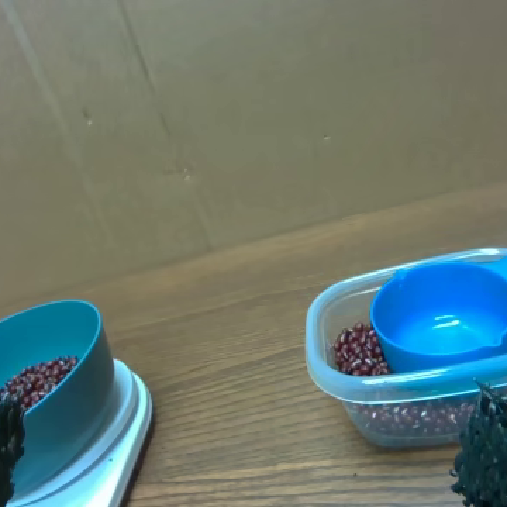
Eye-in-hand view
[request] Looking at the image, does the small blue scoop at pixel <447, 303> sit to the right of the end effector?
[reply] yes
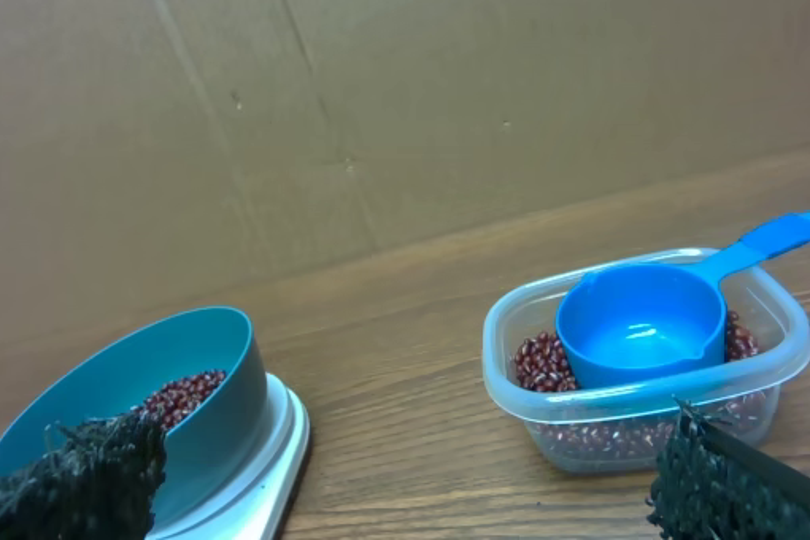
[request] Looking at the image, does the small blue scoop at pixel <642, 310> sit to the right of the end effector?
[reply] yes
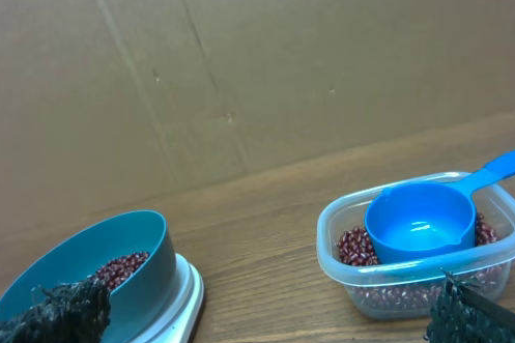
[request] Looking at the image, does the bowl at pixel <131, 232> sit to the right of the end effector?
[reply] no
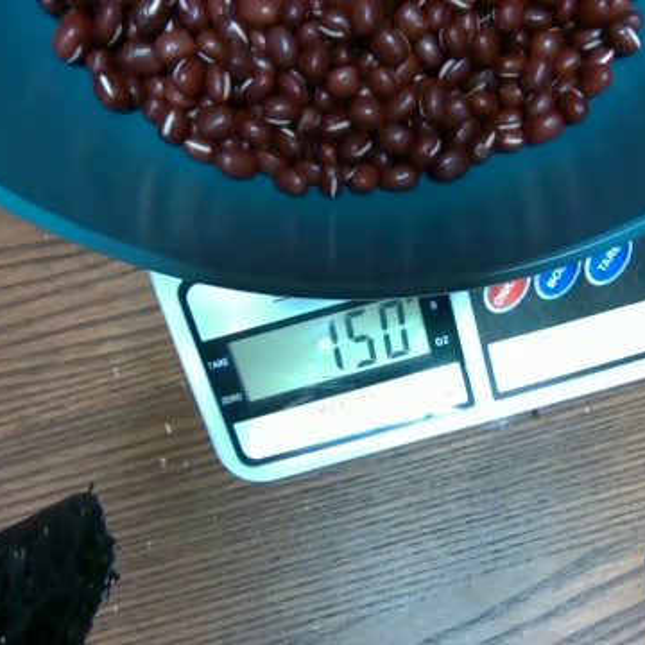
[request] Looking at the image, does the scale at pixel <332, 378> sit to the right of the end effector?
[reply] no
